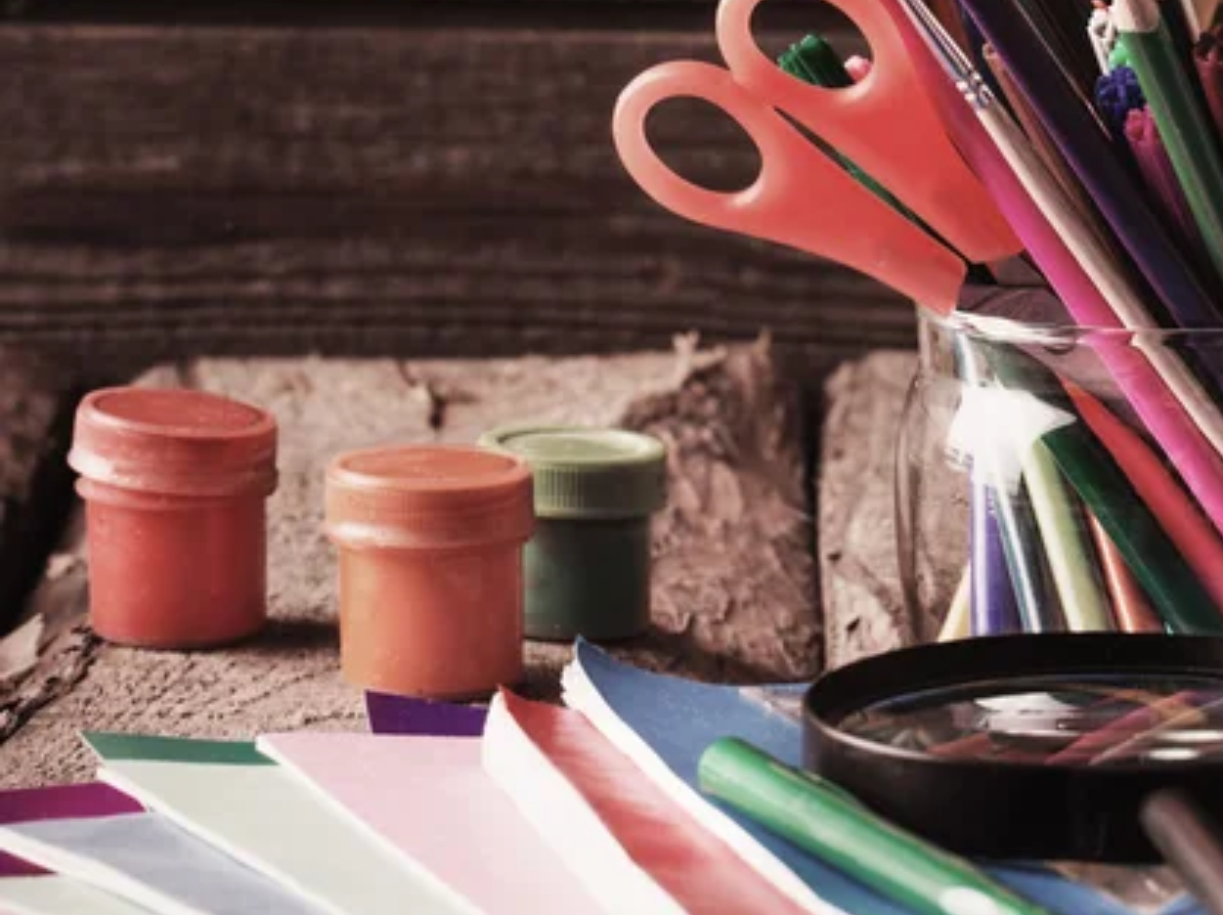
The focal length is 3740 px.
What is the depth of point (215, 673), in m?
0.67
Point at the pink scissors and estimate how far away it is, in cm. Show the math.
Location: (837, 121)
Endpoints: (676, 60), (998, 259)
Size in the image = √((998 - 676)² + (259 - 60)²) = 379 px
Actual size ≈ 6.1 cm
Depth = focal length × actual size / size in the image = 3740 × 6.1 / 379 = 60.2 cm
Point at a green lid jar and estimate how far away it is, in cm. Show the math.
Location: (588, 526)
Endpoints: (582, 426), (593, 637)
Size in the image = √((593 - 582)² + (637 - 426)²) = 211 px
Actual size ≈ 3.9 cm
Depth = focal length × actual size / size in the image = 3740 × 3.9 / 211 = 69.1 cm
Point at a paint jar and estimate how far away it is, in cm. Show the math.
Location: (174, 514)
Endpoints: (165, 391), (183, 646)
Size in the image = √((183 - 165)² + (646 - 391)²) = 256 px
Actual size ≈ 4.6 cm
Depth = focal length × actual size / size in the image = 3740 × 4.6 / 256 = 67.2 cm
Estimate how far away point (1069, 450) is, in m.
0.58
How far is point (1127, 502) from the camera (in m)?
0.58
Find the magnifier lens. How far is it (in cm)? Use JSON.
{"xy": [1110, 719], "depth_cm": 51.7}
